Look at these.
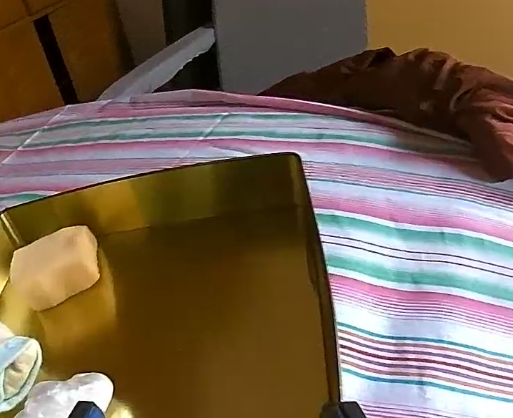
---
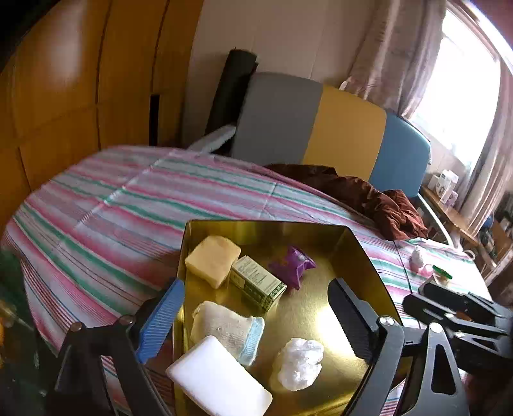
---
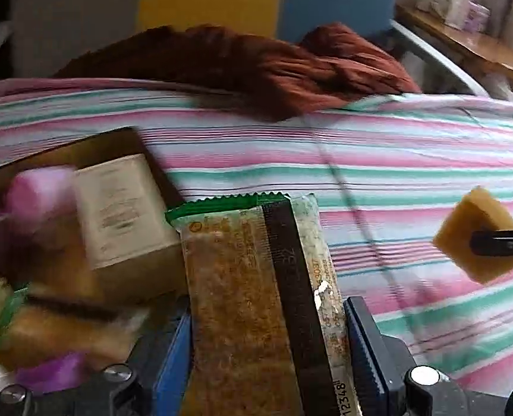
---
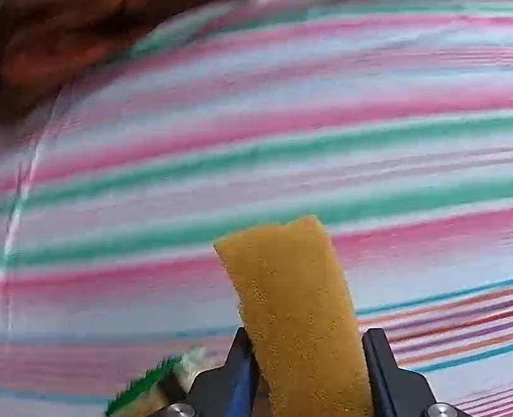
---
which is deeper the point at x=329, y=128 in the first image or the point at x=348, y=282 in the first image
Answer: point at x=329, y=128 in the first image
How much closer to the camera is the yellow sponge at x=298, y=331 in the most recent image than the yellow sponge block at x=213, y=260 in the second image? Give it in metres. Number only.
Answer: 0.146
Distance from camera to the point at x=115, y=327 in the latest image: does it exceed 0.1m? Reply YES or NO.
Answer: YES
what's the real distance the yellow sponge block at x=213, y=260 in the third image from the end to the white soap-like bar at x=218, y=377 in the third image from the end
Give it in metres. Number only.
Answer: 0.146
